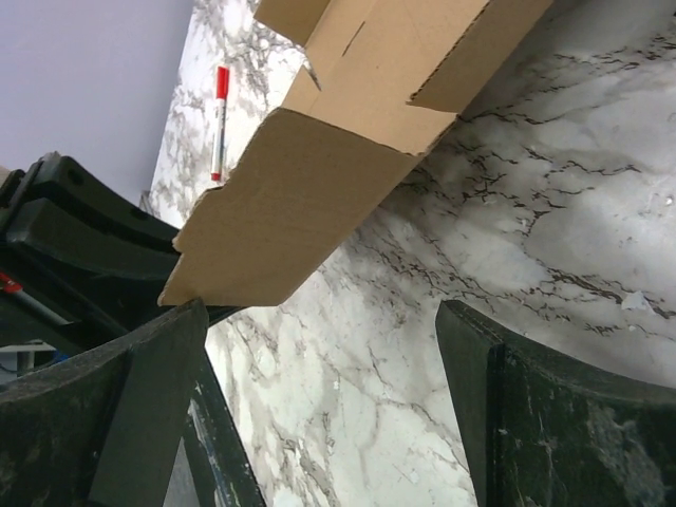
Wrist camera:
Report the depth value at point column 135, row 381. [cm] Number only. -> 9.6
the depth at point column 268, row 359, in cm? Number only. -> 37.2
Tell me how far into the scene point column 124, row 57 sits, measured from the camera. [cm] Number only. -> 67.3
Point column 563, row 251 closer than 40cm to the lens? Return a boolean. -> True
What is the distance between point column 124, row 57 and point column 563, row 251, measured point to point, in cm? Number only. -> 74.2
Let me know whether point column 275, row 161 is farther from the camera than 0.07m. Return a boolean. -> True
